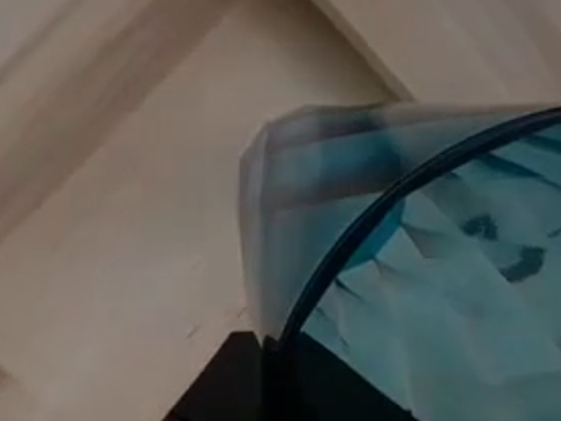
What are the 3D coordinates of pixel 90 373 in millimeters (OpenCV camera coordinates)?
(-91, 77, 301)

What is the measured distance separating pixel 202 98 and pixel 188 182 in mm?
39

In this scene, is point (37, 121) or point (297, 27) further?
point (297, 27)

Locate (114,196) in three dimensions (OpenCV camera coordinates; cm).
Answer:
(-7.7, -0.6, 29.8)

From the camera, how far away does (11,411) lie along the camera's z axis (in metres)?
0.291

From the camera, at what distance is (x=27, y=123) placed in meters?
0.286

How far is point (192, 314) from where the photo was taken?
0.312 metres

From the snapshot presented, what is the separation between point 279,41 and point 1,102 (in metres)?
0.130

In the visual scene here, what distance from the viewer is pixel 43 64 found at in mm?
286

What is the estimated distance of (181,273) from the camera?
309 millimetres

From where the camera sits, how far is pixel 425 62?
28.7 cm

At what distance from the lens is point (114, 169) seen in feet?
0.977

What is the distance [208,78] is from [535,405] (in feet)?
0.680

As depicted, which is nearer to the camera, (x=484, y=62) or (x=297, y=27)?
(x=484, y=62)

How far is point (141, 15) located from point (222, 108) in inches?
2.17

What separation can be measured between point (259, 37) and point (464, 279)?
0.191 m

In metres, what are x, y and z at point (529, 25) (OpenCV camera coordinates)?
(0.105, -0.078, 0.298)

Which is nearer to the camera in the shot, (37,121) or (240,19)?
(37,121)

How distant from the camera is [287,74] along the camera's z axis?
0.317m

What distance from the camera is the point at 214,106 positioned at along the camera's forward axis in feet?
1.011

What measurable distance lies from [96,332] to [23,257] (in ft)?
0.160
